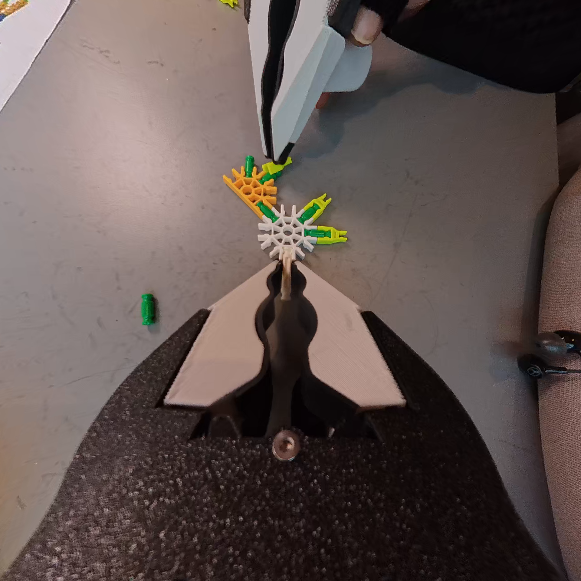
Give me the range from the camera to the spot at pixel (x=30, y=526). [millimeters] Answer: 116 mm.
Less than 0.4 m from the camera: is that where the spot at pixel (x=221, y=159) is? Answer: Yes.
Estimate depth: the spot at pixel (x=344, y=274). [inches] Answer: 6.2 in.
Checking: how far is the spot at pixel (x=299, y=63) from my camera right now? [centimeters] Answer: 11.8 cm.
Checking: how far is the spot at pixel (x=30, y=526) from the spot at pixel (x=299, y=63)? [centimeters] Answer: 25.7 cm.
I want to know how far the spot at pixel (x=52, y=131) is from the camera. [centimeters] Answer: 16.5 cm.
